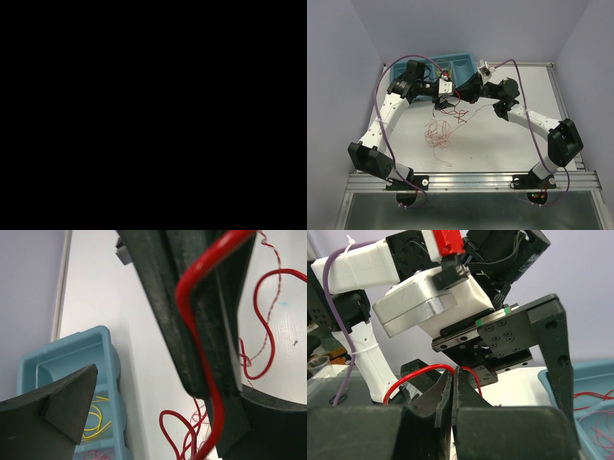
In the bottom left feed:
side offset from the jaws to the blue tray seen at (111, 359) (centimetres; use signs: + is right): -8.7
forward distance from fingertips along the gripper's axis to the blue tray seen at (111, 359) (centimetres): 15.3
